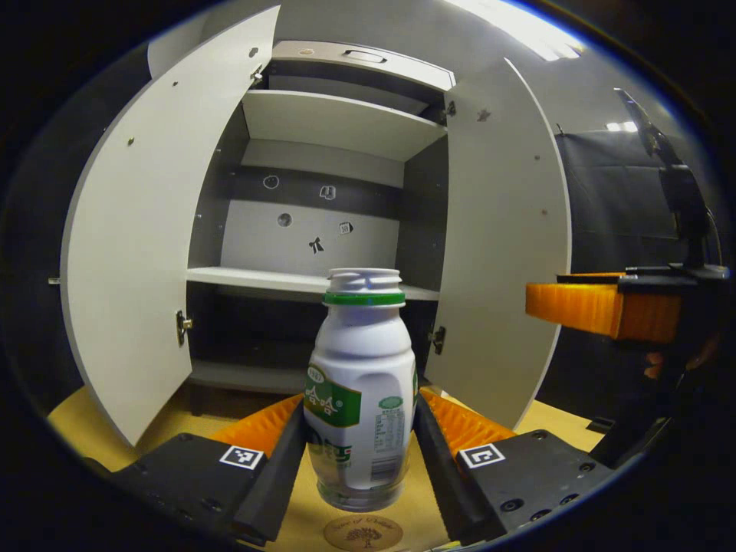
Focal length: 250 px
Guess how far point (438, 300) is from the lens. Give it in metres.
~0.488 metres
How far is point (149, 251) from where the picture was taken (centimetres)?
~20.5 centimetres
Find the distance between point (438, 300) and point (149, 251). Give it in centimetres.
~50.2 centimetres
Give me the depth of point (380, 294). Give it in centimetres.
~10.2 centimetres
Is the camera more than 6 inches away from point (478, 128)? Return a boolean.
True
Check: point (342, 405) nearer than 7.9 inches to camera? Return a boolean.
True
